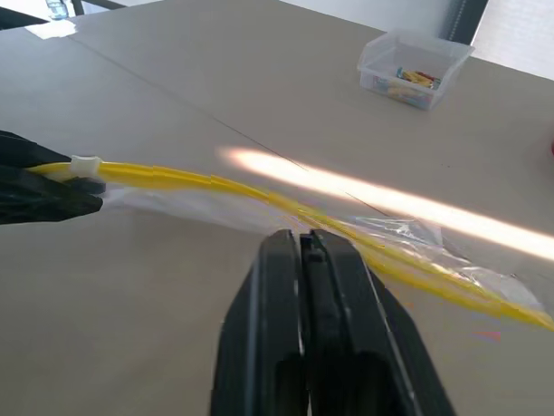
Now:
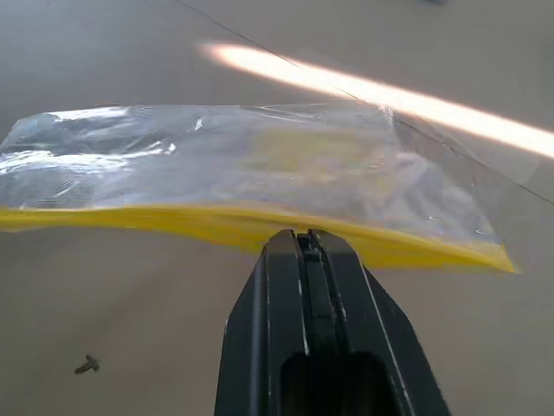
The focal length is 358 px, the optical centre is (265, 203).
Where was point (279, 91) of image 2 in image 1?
[289, 193]
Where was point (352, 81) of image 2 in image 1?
[351, 182]
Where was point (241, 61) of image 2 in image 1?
[255, 164]
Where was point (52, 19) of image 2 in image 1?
[92, 125]
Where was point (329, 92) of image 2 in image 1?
[332, 194]
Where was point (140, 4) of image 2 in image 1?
[166, 111]
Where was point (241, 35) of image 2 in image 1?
[254, 140]
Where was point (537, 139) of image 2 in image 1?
[513, 235]
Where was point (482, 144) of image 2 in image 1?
[467, 241]
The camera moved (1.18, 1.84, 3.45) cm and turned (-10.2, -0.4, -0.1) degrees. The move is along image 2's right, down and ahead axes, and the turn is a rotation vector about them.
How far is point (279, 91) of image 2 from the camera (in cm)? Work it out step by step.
Match in image 1: (289, 193)
Lens distortion: small
Without the rotation = (289, 193) rotated by (10.2, 0.4, 0.1) degrees = (292, 128)
Parallax in y = 128 − 91 = 37 px
Pixels from centre = 128 − 203 = -75 px
Depth = (focal length × move down − pixels from centre × move ahead) ÷ parallax = (358 × 1.84 − (-75) × 3.45) ÷ 37 = (658.72 − (-258.75)) ÷ 37 = 917.47 ÷ 37 = 24.8 cm
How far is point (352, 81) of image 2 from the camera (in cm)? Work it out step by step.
Match in image 1: (351, 182)
Lens distortion: small
Without the rotation = (351, 182) rotated by (10.2, 0.4, 0.1) degrees = (356, 117)
Parallax in y = 117 − 81 = 36 px
Pixels from centre = 117 − 203 = -86 px
Depth = (focal length × move down − pixels from centre × move ahead) ÷ parallax = (358 × 1.84 − (-86) × 3.45) ÷ 36 = (658.72 − (-296.7)) ÷ 36 = 955.42 ÷ 36 = 26.5 cm
